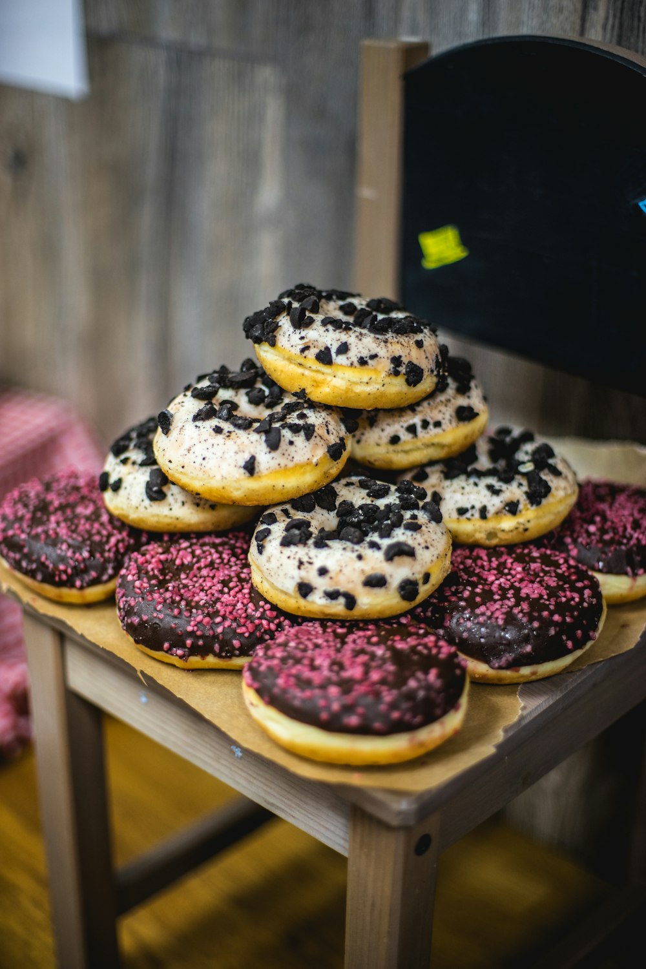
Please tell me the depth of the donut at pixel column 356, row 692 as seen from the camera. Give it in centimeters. 54.1 centimeters
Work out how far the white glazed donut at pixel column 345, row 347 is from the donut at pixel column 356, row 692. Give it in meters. 0.155 meters
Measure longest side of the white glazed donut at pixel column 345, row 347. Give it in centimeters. 8.9 centimeters
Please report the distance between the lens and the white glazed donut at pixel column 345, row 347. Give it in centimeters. 60.5 centimeters
